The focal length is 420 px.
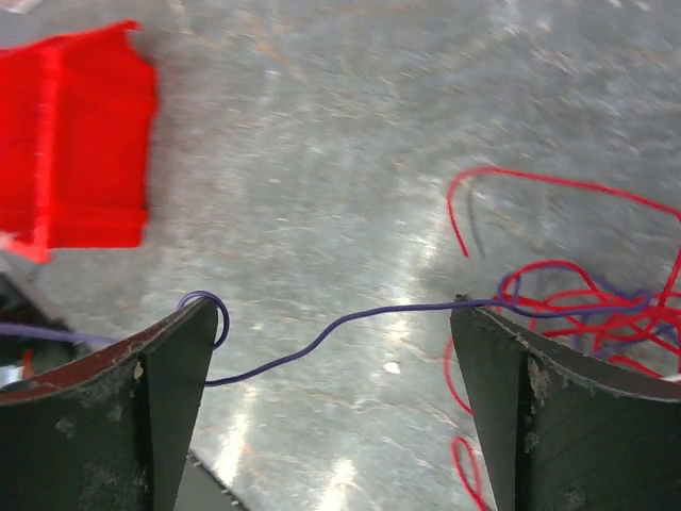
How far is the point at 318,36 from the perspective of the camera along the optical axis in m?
0.246

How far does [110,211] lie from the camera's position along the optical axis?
31.1 cm

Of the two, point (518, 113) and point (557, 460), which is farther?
point (518, 113)

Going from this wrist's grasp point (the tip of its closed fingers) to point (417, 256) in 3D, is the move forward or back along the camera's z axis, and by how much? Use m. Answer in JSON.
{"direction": "forward", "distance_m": 0.067}

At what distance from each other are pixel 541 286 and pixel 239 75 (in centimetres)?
23.0

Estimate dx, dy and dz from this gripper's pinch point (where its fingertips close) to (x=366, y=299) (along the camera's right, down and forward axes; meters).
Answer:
(0.018, 0.006, 0.084)

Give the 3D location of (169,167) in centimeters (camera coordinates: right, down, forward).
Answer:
(-13.2, -6.9, 32.5)

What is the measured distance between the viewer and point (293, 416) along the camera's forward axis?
263 mm

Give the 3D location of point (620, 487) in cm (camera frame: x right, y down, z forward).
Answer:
(4.5, 3.7, 6.5)

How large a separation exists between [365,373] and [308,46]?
0.644ft

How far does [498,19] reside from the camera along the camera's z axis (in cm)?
19.2

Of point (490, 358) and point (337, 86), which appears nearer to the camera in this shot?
point (490, 358)

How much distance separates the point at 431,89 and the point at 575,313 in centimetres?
12.6

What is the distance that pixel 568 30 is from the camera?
177mm

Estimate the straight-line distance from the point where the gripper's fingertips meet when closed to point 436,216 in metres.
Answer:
0.089

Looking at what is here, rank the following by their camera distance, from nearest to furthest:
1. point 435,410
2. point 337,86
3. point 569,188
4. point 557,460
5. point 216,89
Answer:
point 557,460 < point 569,188 < point 435,410 < point 337,86 < point 216,89

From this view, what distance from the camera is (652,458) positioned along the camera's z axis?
2.25 inches

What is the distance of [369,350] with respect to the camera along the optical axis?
232 mm

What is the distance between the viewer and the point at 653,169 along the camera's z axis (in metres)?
0.162

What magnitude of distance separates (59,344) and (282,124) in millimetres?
333

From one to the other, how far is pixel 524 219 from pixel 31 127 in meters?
0.405

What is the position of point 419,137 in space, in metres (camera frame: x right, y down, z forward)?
(0.042, -0.061, 0.214)

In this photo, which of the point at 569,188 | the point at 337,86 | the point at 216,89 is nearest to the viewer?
the point at 569,188

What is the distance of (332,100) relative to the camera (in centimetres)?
24.2

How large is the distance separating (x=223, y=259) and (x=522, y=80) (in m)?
0.212

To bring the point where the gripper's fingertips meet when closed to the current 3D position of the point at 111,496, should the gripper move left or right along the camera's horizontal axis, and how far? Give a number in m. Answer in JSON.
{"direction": "left", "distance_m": 0.042}

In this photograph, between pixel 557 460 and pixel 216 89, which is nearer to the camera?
pixel 557 460
